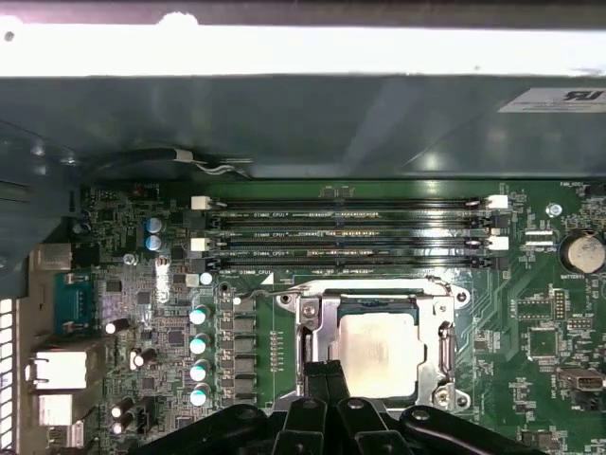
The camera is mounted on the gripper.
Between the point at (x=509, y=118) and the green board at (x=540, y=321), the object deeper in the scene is the green board at (x=540, y=321).
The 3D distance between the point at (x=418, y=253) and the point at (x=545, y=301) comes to 8 cm.
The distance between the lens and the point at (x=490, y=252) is 19 cm.
